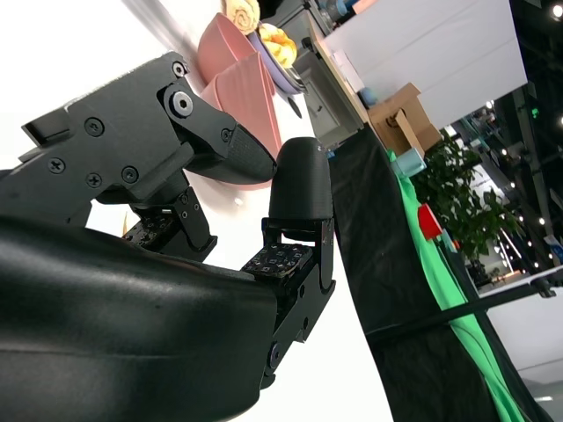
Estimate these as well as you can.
Input: What's the camera's distance to the bowls at 251,98?
Output: 0.300 m
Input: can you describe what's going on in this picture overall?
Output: a black robotic gripper is reaching over a white surface, with some dishes and yellowish items near its fingertips. the view is tilted, and the background has an open cardboard box, a dark covering, a strip of bright green material and a leafy plant. there are also lots of small lights off to the side.
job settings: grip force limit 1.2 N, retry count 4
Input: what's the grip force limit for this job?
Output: 1.2 N
Input: So how far away from us is point 460,57 in this picture?
Output: 2.069 m
Input: Roughly how far is point 460,57 from point 515,266 in the actual scene?
Output: 3.785 m
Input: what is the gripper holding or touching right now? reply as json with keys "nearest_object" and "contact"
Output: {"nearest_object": "pink bowl", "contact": "unclear"}
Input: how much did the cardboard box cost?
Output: can't tell from the photo
